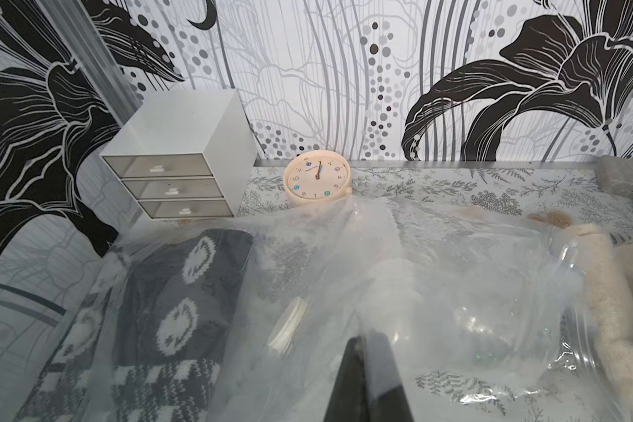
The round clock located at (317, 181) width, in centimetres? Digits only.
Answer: 12.5
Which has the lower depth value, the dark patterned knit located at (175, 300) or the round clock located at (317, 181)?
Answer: dark patterned knit
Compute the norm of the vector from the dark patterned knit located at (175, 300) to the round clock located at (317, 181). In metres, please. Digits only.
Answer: 0.267
